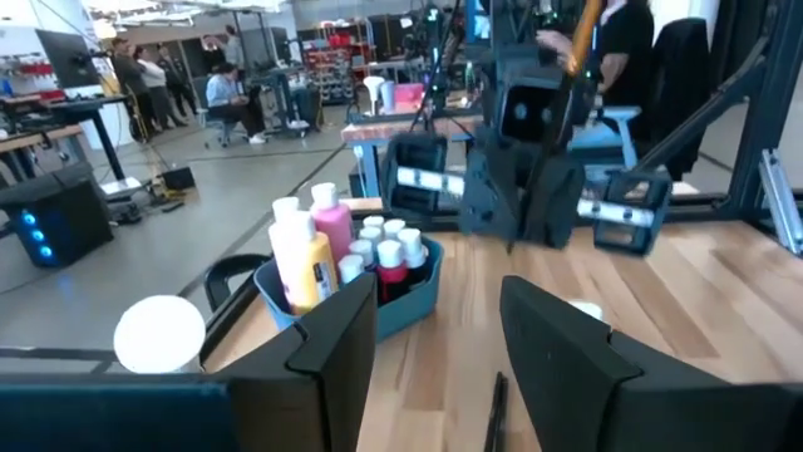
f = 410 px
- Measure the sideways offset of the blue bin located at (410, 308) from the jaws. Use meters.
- left 0.003 m
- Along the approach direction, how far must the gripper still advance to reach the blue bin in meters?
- 0.312 m
